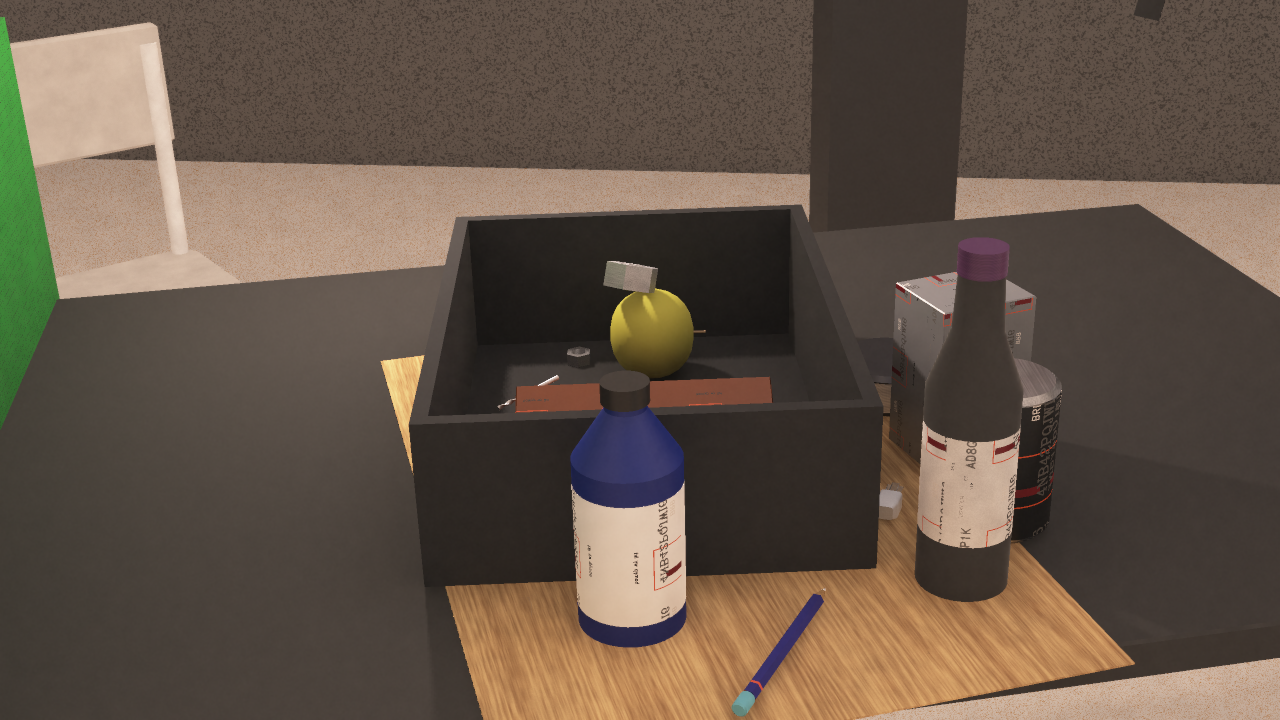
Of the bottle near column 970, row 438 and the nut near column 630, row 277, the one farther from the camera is the nut.
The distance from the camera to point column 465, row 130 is 4.57 m.
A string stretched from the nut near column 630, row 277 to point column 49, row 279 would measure 0.61 m.
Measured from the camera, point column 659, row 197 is 4.31 m away.
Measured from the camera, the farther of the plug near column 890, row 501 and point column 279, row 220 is point column 279, row 220.
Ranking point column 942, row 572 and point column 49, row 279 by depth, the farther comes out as point column 49, row 279.
